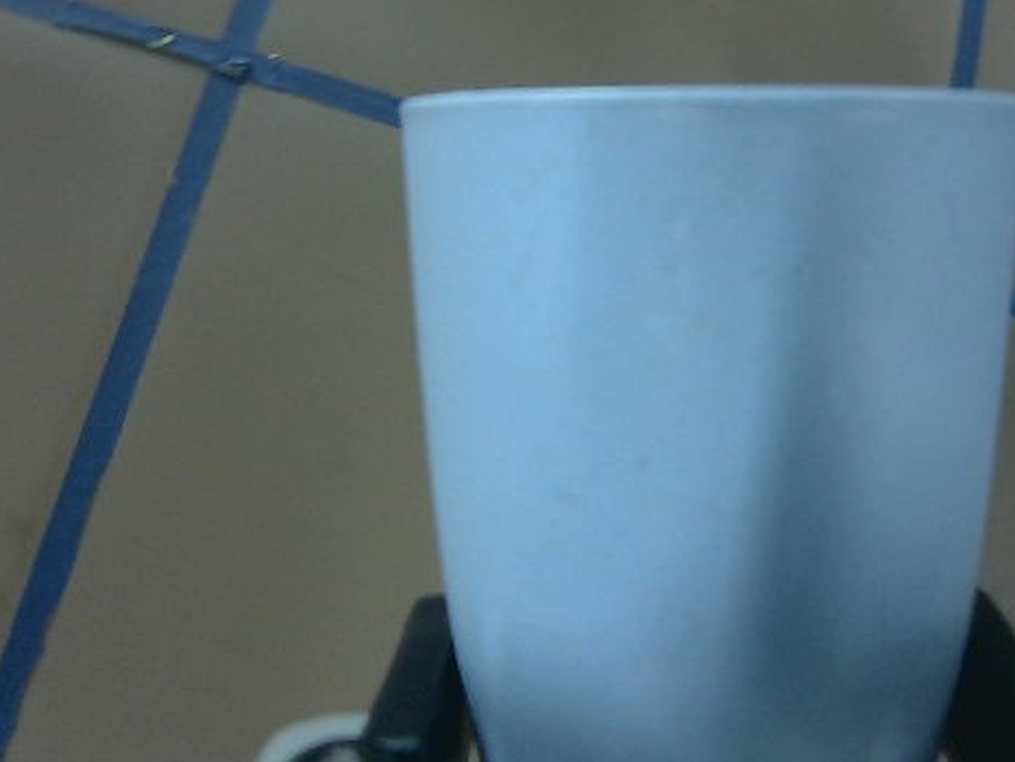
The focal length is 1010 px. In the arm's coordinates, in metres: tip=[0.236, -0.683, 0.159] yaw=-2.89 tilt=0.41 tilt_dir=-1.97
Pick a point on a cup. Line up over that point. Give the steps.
Cup: pixel (715, 303)
Going straight down, the gripper lands at: (696, 637)
Offset right in the image ~ -0.017 m
Offset up in the image ~ 0.041 m
Image right, in the arm's axes = (cos(yaw), sin(yaw)) = (cos(-2.89), sin(-2.89)) = (-0.969, -0.249)
Image up, in the arm's axes = (-sin(yaw), cos(yaw)) = (0.249, -0.969)
Move = offset right * image right + offset up * image up = -0.017 * (-0.969, -0.249) + 0.041 * (0.249, -0.969) = (0.027, -0.035) m
New position = tip + move = (0.236, -0.683) + (0.027, -0.035) = (0.263, -0.718) m
Distance to move = sqrt(0.027**2 + (-0.035)**2) = 0.044 m
Lined up to begin with (within 0.02 m)? 0.044 >= 0.02, so no
